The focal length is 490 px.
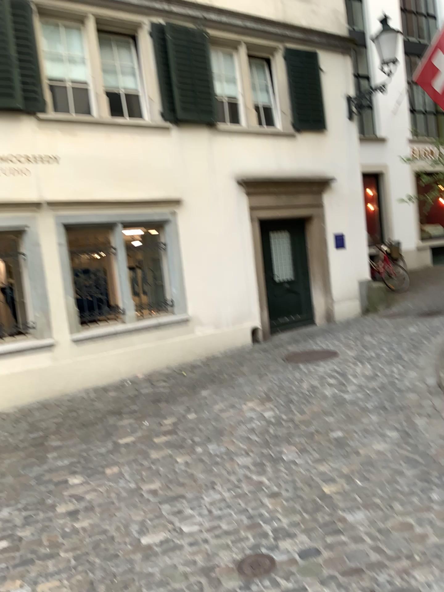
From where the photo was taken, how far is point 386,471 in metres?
3.12

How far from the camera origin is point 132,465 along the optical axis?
3.74m

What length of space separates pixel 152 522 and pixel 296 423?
5.48 ft

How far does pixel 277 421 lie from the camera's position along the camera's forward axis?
14.0 feet

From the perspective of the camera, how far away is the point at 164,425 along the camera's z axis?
14.9ft

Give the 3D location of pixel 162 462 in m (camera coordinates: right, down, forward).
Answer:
(-0.46, 1.26, 3.70)

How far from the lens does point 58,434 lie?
464 centimetres

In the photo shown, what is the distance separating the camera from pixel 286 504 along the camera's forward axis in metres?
2.85

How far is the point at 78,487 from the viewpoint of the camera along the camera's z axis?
344 centimetres

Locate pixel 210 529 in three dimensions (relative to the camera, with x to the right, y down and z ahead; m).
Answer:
(-0.07, 1.28, 2.68)

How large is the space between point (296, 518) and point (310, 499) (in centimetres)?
21

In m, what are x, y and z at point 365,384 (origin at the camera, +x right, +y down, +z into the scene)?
(1.43, 0.90, 4.95)

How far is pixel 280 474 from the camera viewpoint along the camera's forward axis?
325 cm

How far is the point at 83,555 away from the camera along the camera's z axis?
8.57 feet
